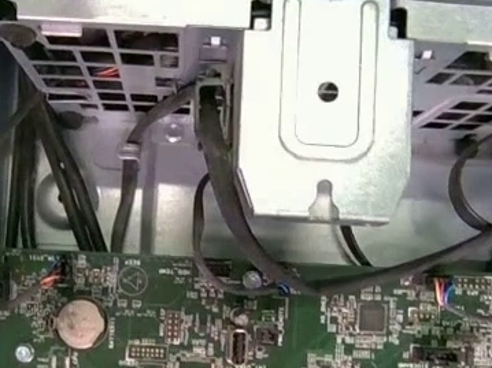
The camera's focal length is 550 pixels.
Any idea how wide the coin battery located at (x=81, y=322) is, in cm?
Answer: 2.2 centimetres
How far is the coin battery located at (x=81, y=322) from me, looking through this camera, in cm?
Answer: 22.5 centimetres
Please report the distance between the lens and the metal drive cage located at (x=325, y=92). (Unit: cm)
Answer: 15.6 centimetres
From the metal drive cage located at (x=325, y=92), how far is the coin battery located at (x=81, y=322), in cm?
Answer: 13.0 centimetres
